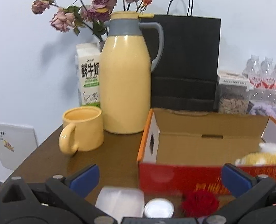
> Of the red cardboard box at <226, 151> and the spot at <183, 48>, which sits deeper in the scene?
spot at <183, 48>
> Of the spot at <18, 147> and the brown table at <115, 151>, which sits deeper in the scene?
spot at <18, 147>
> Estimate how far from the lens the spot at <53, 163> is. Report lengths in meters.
0.379
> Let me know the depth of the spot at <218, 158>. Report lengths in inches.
15.4
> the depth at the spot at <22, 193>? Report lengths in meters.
0.073
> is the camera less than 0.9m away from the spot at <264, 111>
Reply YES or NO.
YES
